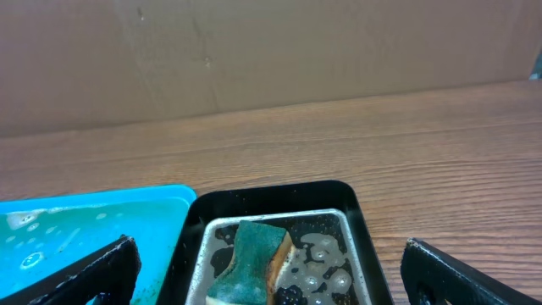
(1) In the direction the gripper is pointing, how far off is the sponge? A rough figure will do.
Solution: Around 92 mm.
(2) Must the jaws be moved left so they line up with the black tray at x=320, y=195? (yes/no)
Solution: No.
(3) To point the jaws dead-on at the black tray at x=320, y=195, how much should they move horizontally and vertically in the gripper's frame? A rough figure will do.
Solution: Right by 60 mm, down by 110 mm.
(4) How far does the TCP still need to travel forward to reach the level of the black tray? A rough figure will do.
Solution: Around 201 mm.
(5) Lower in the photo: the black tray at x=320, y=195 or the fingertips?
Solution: The fingertips.
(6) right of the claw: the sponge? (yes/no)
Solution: No.
